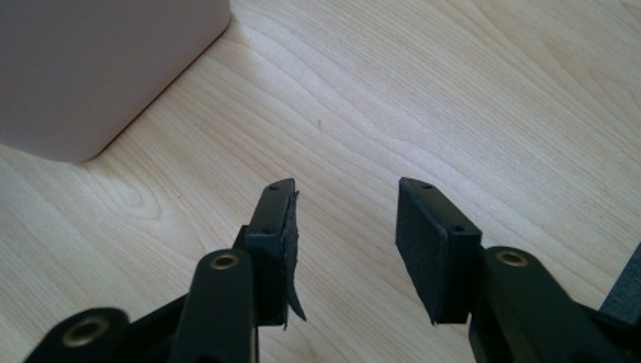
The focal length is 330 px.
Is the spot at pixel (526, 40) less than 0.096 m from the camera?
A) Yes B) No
B
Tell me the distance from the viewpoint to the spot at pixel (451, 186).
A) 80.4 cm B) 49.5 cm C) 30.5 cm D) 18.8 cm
D
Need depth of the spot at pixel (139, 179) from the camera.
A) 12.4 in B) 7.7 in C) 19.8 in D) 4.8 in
B
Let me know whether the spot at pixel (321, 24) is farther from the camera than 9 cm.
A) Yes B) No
A
